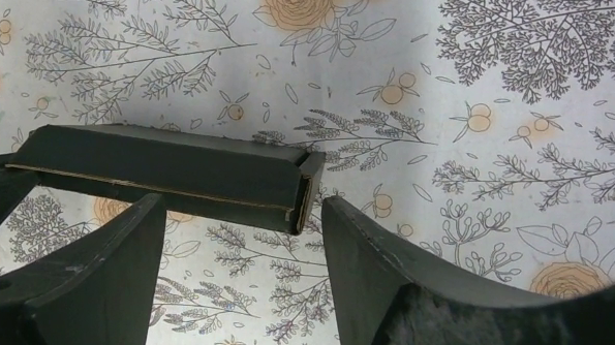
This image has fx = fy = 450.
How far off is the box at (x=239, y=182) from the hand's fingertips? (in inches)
About 1.1 in.
